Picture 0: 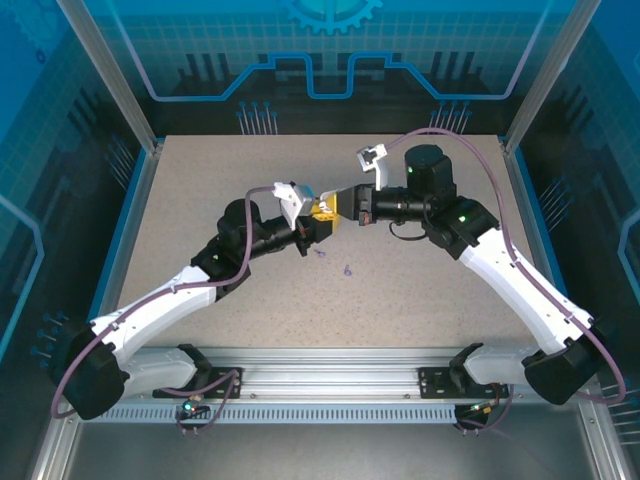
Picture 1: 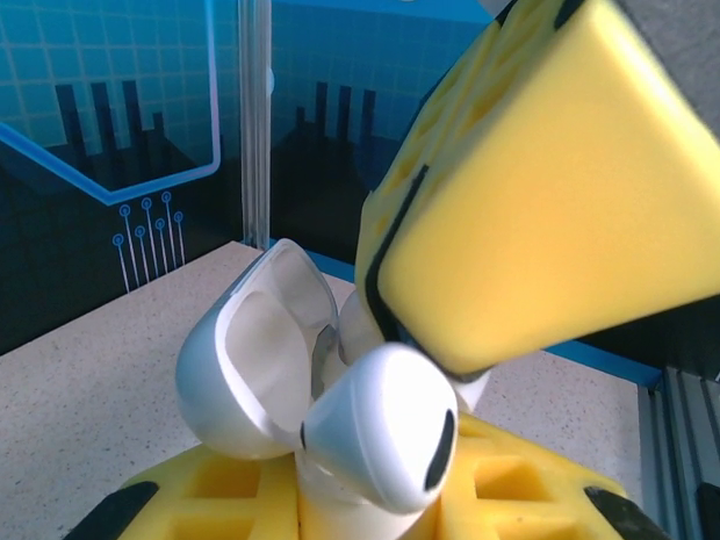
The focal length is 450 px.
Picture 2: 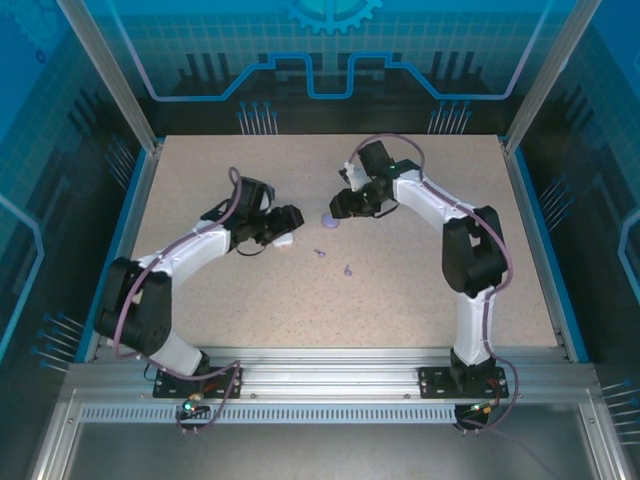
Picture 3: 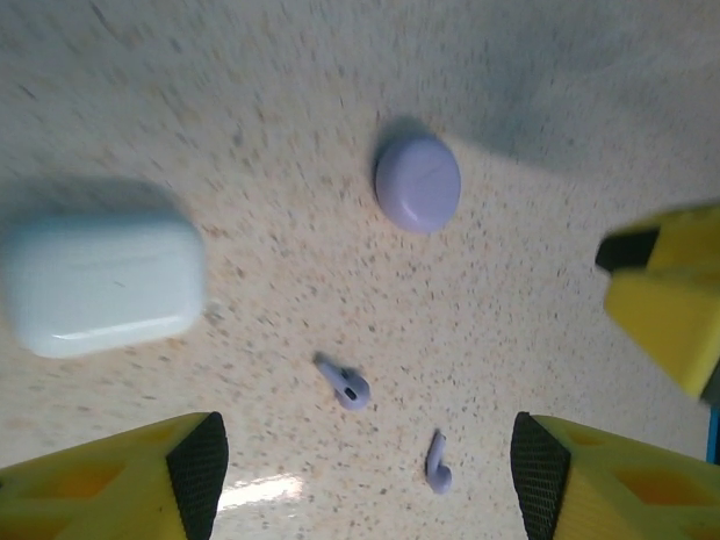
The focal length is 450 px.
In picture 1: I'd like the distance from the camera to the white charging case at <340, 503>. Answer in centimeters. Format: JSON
{"estimate_cm": 5.7}
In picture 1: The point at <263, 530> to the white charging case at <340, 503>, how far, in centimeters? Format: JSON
{"estimate_cm": 1.0}
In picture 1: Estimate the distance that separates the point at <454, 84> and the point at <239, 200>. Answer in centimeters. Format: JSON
{"estimate_cm": 81.8}
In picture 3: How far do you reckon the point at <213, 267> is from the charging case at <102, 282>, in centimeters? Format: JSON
{"estimate_cm": 4.6}
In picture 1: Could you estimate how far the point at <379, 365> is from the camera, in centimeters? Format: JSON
{"estimate_cm": 5.8}
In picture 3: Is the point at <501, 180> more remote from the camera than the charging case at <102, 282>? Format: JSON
{"estimate": true}
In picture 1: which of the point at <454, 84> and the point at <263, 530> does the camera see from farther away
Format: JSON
{"estimate": "point at <454, 84>"}
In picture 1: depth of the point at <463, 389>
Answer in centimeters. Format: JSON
{"estimate_cm": 6.5}
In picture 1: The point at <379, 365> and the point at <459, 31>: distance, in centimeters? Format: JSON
{"estimate_cm": 66.0}
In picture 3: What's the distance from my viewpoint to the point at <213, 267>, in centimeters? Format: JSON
{"estimate_cm": 18.1}
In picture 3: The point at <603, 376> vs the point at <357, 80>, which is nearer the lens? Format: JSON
{"estimate": "point at <357, 80>"}
